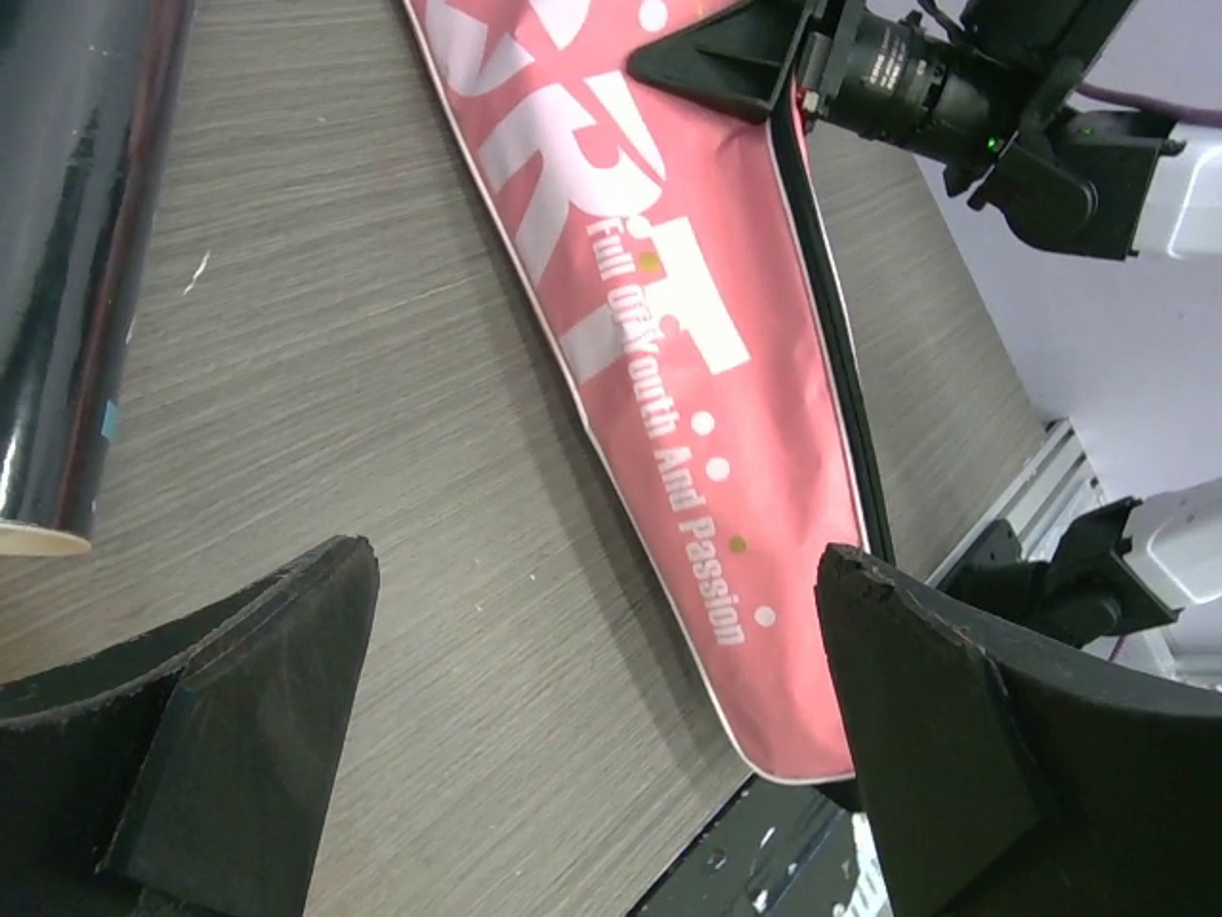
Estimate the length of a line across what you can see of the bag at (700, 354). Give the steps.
Physical size ≈ 14.6 cm
Edges: (579, 409), (839, 293)
Size in pixels = sqrt((839 - 579)^2 + (409 - 293)^2) = 285 px
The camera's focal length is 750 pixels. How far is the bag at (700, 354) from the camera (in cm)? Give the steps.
Depth = focal length * physical size / size in pixels = 750 * 14.6 / 285 = 38.4 cm
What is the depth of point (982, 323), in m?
0.743
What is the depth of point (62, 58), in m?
0.271
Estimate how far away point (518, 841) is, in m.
0.357
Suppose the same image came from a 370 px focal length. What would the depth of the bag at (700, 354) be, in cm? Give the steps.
Depth = focal length * physical size / size in pixels = 370 * 14.6 / 285 = 19.0 cm
